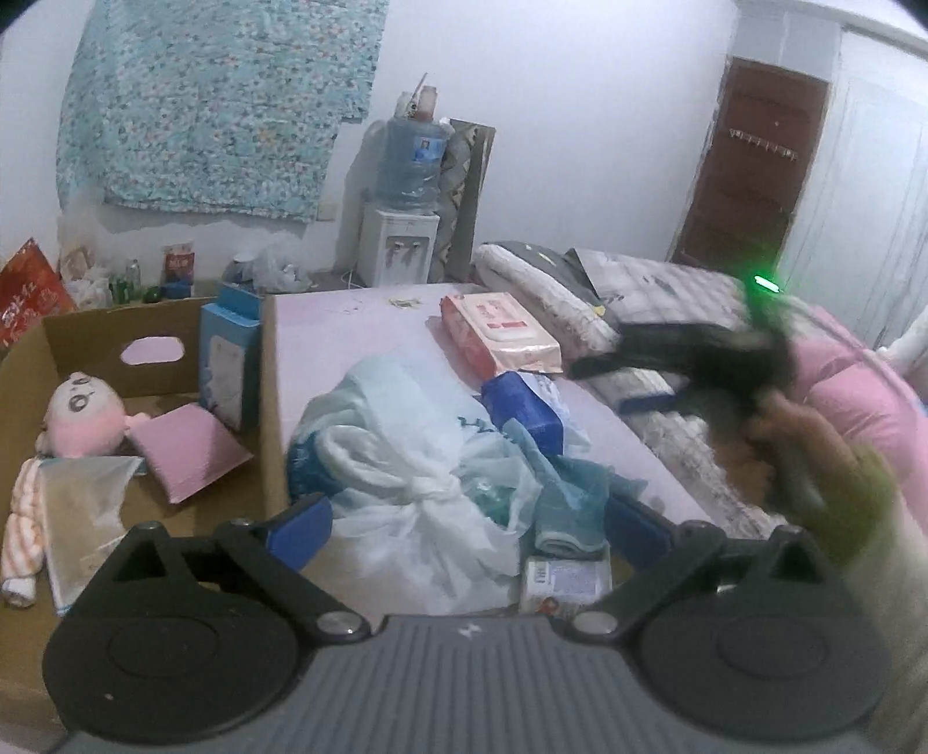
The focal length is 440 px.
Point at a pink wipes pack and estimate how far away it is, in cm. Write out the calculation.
Pixel: (499, 337)
Edge pixels: (451, 339), (545, 330)
Apparent size = √((545 − 451)² + (339 − 330)²) = 94 px
Real size ≈ 13.2 cm
Distance = focal length × real size ÷ apparent size = 440 × 13.2 ÷ 94 = 61.8 cm
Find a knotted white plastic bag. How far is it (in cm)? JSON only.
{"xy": [418, 493], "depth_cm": 26.8}
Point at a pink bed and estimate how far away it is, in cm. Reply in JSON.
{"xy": [348, 331], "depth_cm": 60.7}
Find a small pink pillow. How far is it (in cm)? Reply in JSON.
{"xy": [189, 453], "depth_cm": 32.0}
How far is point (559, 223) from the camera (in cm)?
222.3
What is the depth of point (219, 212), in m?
1.481
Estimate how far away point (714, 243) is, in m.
2.439
